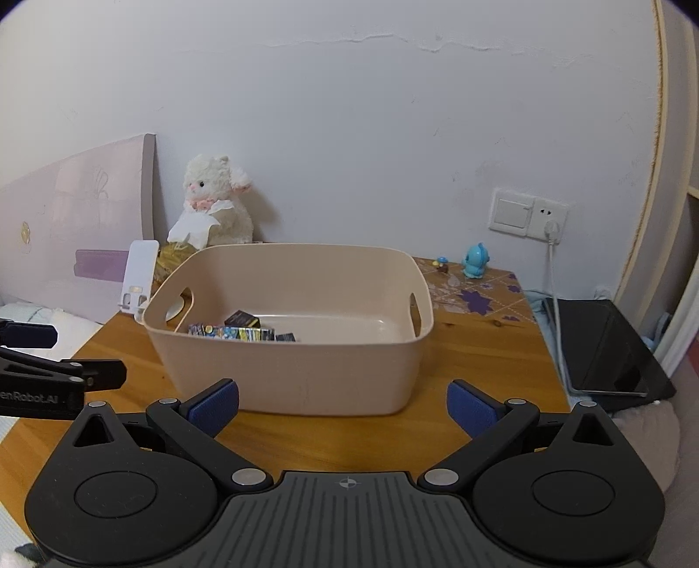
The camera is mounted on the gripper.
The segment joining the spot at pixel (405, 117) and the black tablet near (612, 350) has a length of 0.60 m.
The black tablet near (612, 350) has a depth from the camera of 0.48 m.
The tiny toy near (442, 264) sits 0.62 m from the camera.
